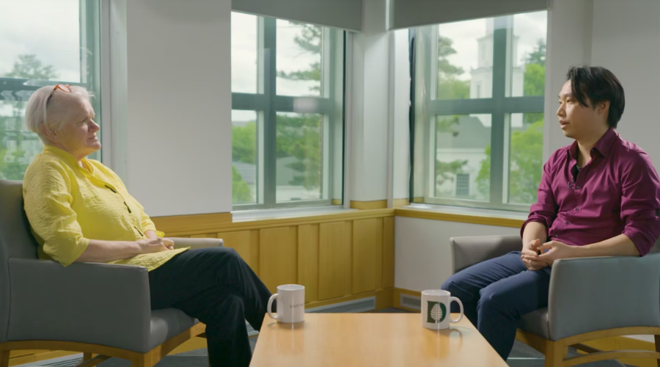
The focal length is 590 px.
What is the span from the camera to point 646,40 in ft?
9.71

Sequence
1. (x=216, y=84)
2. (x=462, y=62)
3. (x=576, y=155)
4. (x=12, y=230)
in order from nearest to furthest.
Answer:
(x=12, y=230), (x=576, y=155), (x=216, y=84), (x=462, y=62)

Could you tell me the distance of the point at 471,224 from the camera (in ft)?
11.8

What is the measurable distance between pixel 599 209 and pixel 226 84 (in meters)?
1.90

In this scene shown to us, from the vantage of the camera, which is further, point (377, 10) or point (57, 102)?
point (377, 10)

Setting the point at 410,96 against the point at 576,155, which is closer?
the point at 576,155

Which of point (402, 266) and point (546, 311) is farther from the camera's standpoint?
point (402, 266)

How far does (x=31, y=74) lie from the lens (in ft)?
8.82

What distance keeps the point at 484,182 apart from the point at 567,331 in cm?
181

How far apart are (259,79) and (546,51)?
5.39 feet

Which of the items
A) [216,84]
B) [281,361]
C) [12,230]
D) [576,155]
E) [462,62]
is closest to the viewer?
[281,361]

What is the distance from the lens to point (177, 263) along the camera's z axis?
6.91 ft

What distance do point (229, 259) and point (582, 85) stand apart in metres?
1.49

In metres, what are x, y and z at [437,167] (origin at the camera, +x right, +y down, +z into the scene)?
(0.73, -0.11, 4.00)

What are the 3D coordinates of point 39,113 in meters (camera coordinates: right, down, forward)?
(-1.01, -0.24, 2.07)

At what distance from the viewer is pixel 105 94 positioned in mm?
2883

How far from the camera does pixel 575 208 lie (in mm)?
2346

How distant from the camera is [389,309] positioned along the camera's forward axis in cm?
395

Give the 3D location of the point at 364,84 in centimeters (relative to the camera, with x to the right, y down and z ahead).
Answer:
(23, -64, 384)

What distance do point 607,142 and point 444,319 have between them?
1.04 m

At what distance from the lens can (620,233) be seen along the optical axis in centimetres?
220

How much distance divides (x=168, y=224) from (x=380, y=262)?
61.6 inches

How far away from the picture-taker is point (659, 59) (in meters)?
2.92
